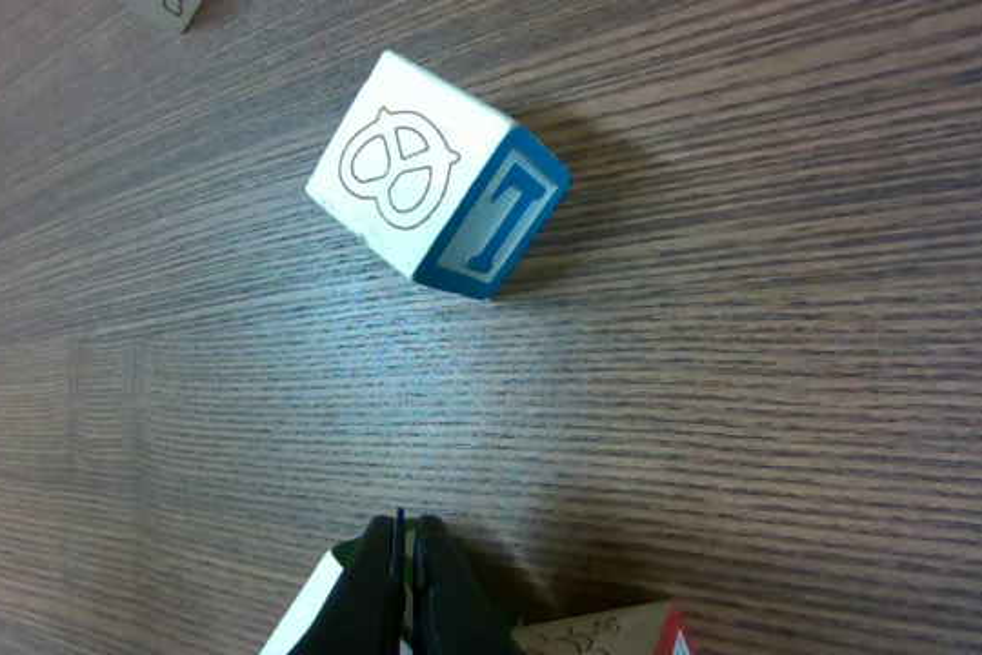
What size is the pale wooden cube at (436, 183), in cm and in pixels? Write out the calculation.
Real size ~ 4.1 cm
Edges: (341, 124), (528, 240)
Size in the image = sqrt((528 - 341)**2 + (240 - 124)**2) = 220 px
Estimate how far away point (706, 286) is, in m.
0.100
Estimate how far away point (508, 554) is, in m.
0.115
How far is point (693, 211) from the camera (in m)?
0.102
